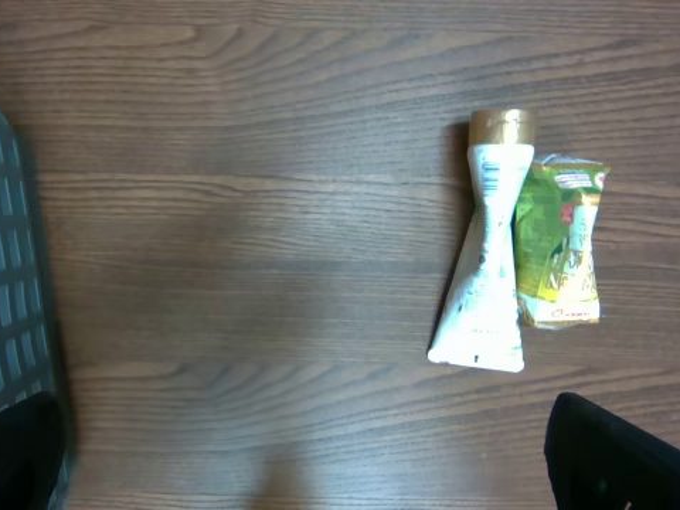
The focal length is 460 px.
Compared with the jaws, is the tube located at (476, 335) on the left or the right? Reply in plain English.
Horizontally, the tube located at (476, 335) is offset from the gripper to the right.
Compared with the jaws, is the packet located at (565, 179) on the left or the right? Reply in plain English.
Horizontally, the packet located at (565, 179) is offset from the gripper to the right.
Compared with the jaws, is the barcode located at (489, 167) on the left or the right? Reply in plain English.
Horizontally, the barcode located at (489, 167) is offset from the gripper to the right.
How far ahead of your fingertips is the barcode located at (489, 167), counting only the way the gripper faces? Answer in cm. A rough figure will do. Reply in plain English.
Moving straight along its axis, the tool tip reaches the level of the barcode located at (489, 167) after 26 centimetres.
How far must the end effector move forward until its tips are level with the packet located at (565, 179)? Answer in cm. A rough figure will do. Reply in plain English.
The approach-axis offset between the TCP and the packet located at (565, 179) is 26 centimetres.
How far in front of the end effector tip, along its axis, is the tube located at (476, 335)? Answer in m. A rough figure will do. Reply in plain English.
Only counting the approach direction, the tube located at (476, 335) is forward of the fingertip plane by 0.24 metres.
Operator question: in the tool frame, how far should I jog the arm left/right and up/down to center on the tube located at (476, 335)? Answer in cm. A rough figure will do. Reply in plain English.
The sideways and vertical offset from the gripper's axis to the tube located at (476, 335) is 15 centimetres right and 15 centimetres down.
